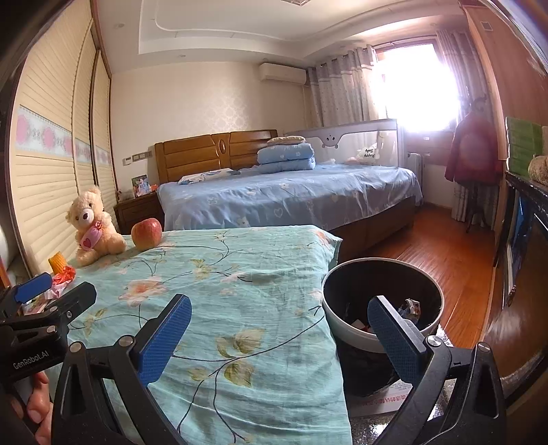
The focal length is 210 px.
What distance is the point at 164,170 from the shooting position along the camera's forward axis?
2.219 meters

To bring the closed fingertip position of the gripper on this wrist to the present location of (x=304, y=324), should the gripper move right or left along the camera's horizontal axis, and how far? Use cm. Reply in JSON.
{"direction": "right", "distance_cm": 2.8}

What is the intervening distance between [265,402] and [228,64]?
3.505 meters

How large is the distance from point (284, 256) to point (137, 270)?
32.2cm

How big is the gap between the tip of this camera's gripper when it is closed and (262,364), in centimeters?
9.8

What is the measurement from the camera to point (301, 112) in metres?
3.140

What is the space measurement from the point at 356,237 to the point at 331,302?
2.909 ft

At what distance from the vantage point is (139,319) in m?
0.239

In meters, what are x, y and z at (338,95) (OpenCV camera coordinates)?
(0.896, -2.102, 2.576)

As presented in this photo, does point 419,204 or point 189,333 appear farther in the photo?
point 419,204

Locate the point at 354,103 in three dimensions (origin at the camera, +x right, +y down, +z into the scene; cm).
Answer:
(106.8, -184.4, 241.0)

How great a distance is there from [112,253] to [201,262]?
1.133 feet

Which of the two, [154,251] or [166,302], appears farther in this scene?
[154,251]

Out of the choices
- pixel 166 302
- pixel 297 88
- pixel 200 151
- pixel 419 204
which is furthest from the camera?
pixel 297 88

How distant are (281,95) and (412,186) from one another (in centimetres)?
258.7

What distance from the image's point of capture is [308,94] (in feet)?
9.923

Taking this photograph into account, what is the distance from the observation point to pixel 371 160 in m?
1.826

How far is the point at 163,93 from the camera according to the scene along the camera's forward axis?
198.8 cm

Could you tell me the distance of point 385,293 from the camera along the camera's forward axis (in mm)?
363

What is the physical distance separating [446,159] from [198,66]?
339.5 centimetres

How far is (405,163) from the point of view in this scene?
1572 mm

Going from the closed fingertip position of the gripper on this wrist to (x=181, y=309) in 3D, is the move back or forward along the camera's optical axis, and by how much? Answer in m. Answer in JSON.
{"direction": "back", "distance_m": 0.030}

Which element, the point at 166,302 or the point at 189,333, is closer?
the point at 189,333

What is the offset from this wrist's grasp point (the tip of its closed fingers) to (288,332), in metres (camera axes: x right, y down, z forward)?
(0.010, 0.067, 0.079)

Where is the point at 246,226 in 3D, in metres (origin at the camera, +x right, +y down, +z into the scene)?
(-0.112, -0.029, 0.725)

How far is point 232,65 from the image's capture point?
2328 millimetres

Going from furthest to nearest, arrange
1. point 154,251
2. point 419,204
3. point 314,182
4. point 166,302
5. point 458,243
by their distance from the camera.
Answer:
point 419,204 > point 458,243 > point 314,182 > point 154,251 > point 166,302
